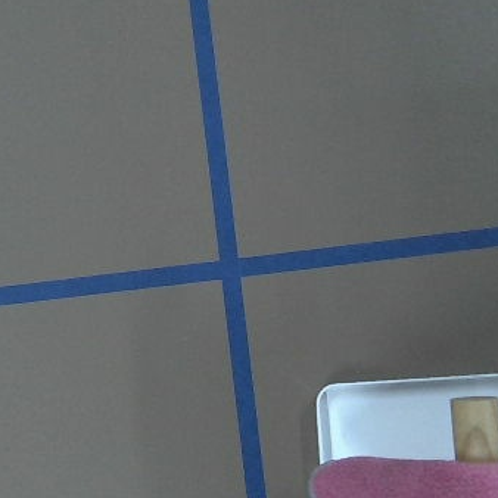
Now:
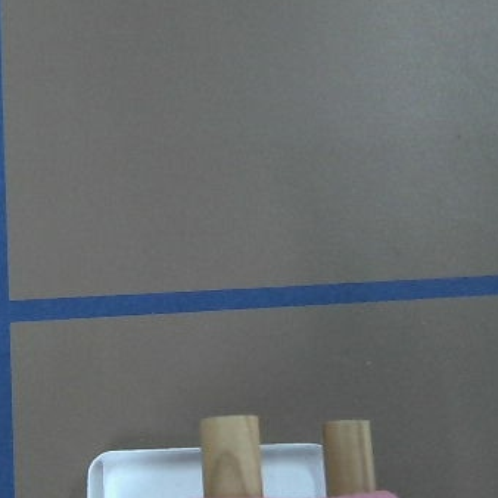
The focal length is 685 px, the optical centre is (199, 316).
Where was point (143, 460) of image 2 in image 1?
[360, 389]
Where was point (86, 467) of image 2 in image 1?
[314, 396]
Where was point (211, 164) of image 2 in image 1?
[410, 114]
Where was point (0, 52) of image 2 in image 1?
[208, 22]
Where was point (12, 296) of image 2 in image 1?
[241, 254]
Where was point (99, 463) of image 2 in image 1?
[325, 393]
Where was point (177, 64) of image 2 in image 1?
[373, 13]
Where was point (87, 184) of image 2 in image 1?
[297, 145]
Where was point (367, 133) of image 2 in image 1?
out of view
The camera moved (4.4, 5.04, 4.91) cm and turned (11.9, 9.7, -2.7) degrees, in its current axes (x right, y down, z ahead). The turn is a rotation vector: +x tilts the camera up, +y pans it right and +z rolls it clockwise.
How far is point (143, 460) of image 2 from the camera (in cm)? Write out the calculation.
Match in image 1: (360, 389)
Lens distortion: small
Corrected for the turn = (360, 389) rotated by (-11.9, -9.7, 2.7) degrees = (238, 540)
Shift in x = 238 - 143 = 95 px
Pixels from centre = 238 - 199 = 39 px
Depth = (focal length * move right - pixels from centre * move ahead) / shift = (685 * 4.4 - 39 * 4.91) / 95 = (3014 - 191.49) / 95 = 2822.51 / 95 = 29.7 cm
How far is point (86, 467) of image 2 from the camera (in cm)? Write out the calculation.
Match in image 1: (314, 396)
Lens distortion: small
Corrected for the turn = (314, 396) rotated by (-11.9, -9.7, 2.7) degrees = (192, 547)
Shift in x = 192 - 86 = 106 px
Pixels from centre = 192 - 199 = -7 px
Depth = (focal length * move right - pixels from centre * move ahead) / shift = (685 * 4.4 - (-7) * 4.91) / 106 = (3014 - (-34.37)) / 106 = 3048.37 / 106 = 28.8 cm
